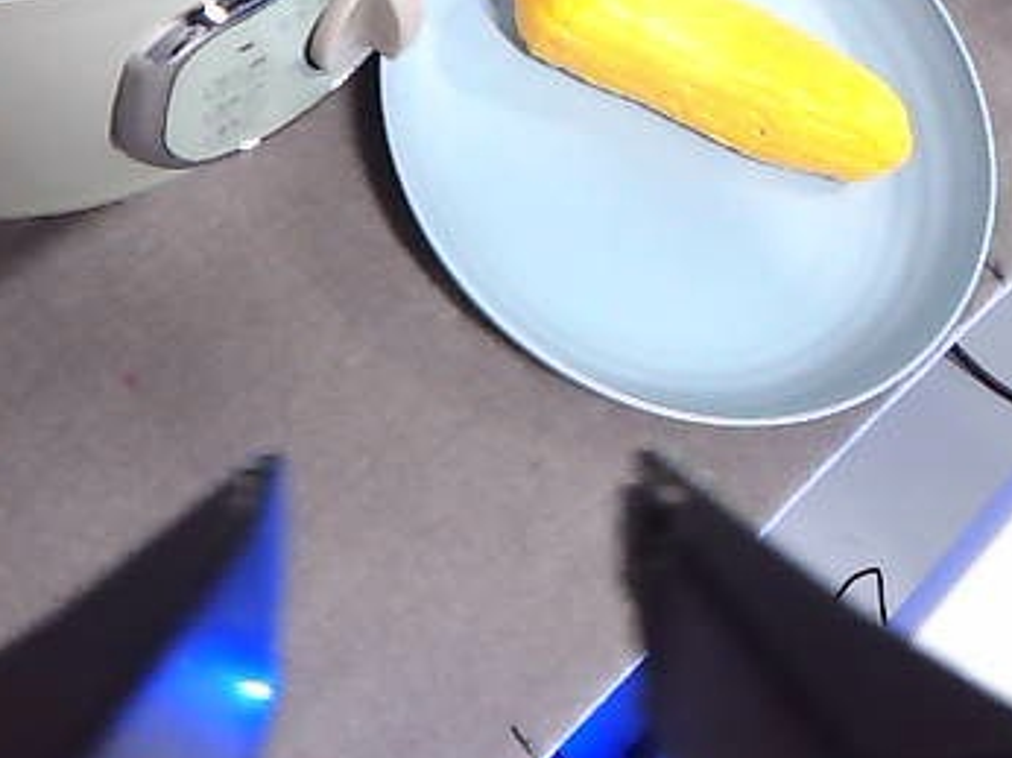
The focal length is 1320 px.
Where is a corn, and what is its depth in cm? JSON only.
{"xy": [612, 10], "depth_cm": 39.1}
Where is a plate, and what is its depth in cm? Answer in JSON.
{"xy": [703, 285], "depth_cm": 40.0}
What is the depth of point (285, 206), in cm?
38.5
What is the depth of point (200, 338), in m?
0.37
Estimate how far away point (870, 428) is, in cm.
41.9
